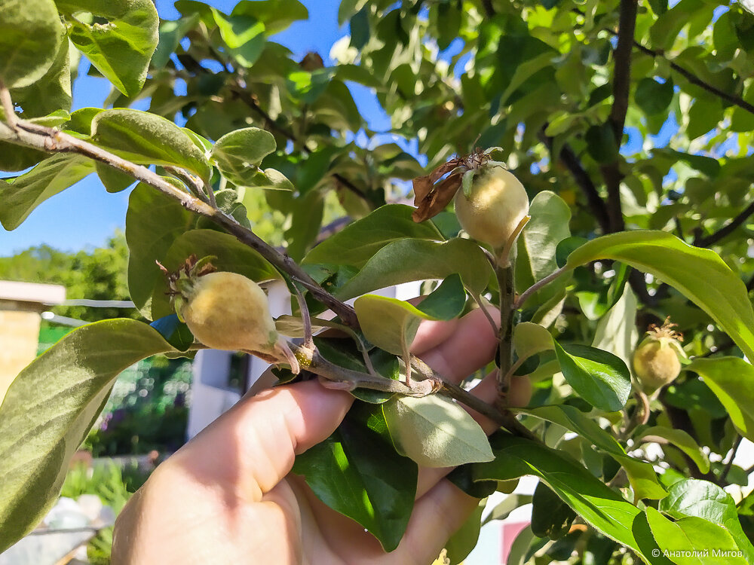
Operator: Is the fruit with dried sepals located at x=228, y=312 more than 0.01m wide, edge to edge? Answer yes or no.
Robot: yes
Operator: longest dimension the fruit with dried sepals located at x=228, y=312
Robot: 0.047m
Operator: Which sits closer to the camera, the fruit stem located at x=505, y=331 or the fruit with dried sepals located at x=228, y=312, in this frame?
Robot: the fruit with dried sepals
Operator: How wide is the fruit stem located at x=505, y=331 where the fingers would close on it?
Robot: 0.004m
